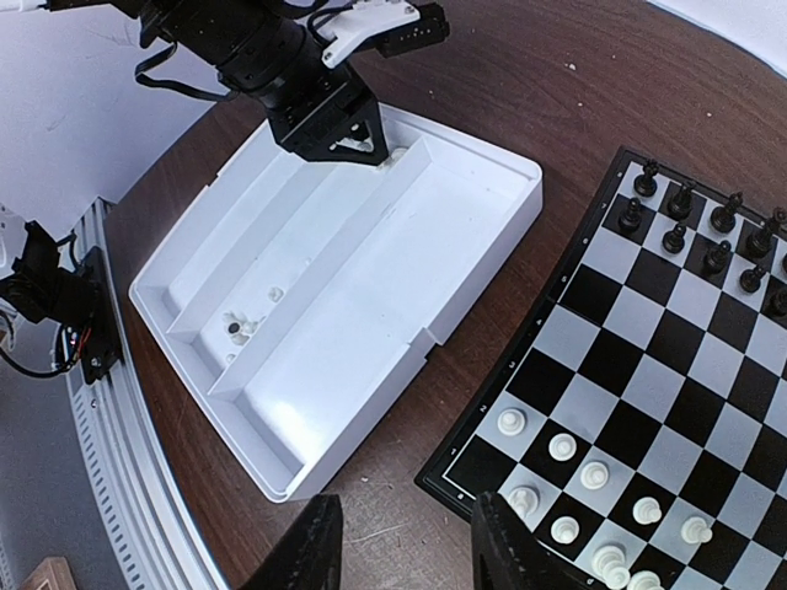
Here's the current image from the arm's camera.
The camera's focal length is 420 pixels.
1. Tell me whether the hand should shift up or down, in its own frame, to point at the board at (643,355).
Down
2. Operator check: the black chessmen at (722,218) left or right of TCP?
Right
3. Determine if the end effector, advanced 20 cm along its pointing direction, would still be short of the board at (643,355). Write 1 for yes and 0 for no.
0
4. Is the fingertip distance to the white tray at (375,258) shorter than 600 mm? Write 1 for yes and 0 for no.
1
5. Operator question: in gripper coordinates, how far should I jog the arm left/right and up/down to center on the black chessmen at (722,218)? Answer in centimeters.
Right: 21.7 cm; up: 4.4 cm
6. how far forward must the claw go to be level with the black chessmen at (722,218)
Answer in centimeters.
16.2 cm
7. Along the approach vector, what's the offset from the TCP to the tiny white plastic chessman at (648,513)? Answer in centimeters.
5.4 cm
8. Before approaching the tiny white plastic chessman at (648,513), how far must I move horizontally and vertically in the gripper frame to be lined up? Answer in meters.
Right: 0.136 m; down: 0.098 m
